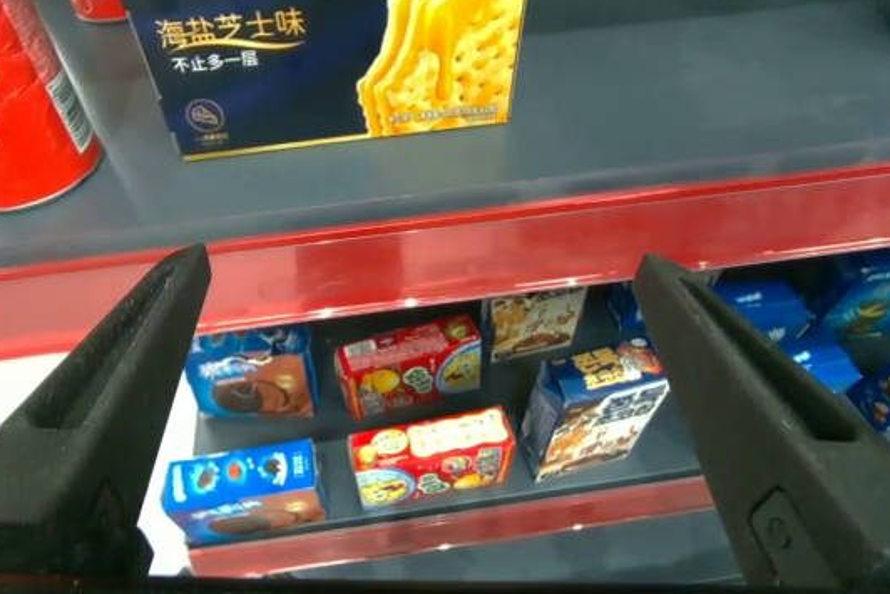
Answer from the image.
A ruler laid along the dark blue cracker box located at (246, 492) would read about 125mm.
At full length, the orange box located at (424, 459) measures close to 139mm.
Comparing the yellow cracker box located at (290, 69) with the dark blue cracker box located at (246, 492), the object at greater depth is the dark blue cracker box.
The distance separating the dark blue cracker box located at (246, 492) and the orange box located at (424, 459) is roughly 149mm.
